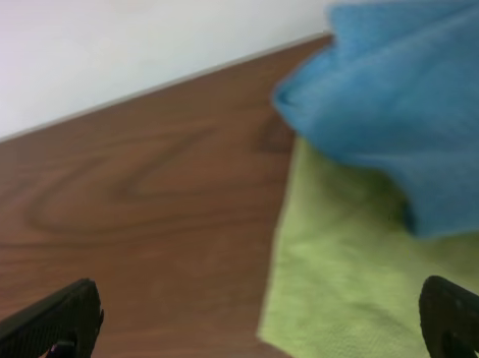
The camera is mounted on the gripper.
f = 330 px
- L/R of the lime-green cloth @ x=352, y=270 w.r.t. gripper: right
- the lime-green cloth @ x=352, y=270 camera depth: 19.3 centimetres
